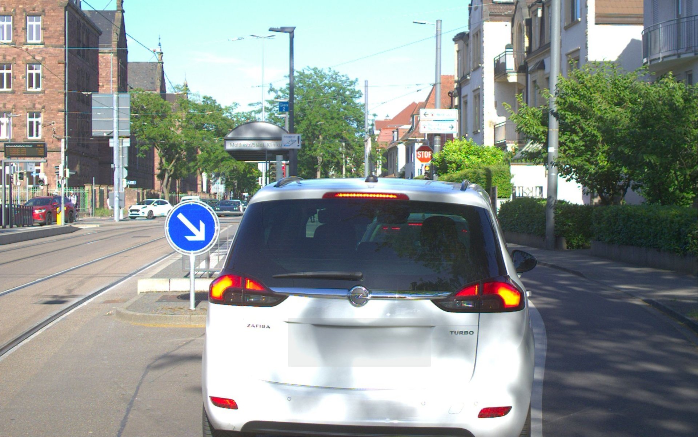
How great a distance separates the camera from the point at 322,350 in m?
6.38

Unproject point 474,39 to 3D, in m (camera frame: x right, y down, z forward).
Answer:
(7.70, -10.37, 74.70)

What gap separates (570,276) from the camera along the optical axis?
25.1m

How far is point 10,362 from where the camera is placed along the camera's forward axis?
11405 mm

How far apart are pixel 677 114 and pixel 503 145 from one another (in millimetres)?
38677

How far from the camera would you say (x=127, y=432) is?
8.12 meters

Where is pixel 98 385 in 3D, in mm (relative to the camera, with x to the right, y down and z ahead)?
(-2022, 1383, 10149)

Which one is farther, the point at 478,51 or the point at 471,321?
the point at 478,51

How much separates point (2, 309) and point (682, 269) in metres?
14.0

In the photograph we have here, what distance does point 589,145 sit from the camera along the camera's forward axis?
34.6m

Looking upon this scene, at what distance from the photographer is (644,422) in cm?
887

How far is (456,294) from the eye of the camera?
20.2 ft

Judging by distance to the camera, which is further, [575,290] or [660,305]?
[575,290]

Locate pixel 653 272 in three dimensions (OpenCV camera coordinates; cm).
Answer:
(608, 115, 2467)

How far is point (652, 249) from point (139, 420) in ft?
66.1

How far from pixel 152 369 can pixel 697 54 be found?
91.7 ft

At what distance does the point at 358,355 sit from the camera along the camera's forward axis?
6.41 metres

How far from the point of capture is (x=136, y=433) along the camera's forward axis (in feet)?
26.6

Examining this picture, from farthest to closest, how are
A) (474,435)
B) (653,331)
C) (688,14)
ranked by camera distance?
(688,14) → (653,331) → (474,435)

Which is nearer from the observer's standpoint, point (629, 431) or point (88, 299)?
point (629, 431)

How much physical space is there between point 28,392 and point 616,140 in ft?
76.3

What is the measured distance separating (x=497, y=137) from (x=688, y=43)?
95.2 ft

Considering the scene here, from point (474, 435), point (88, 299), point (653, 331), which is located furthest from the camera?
point (88, 299)
